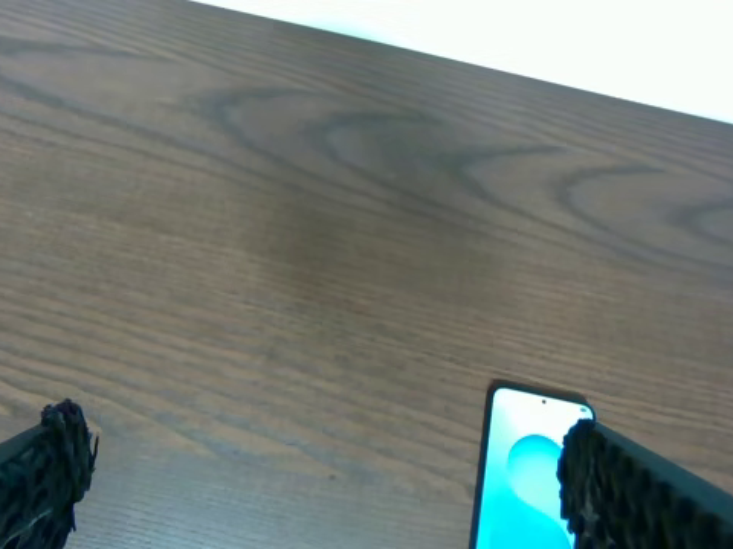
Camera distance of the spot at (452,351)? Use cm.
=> 36.2 centimeters
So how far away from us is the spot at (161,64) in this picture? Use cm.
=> 39.0 centimeters
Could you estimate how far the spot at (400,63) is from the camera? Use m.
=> 0.429 meters
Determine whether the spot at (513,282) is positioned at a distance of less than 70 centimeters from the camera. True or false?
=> True
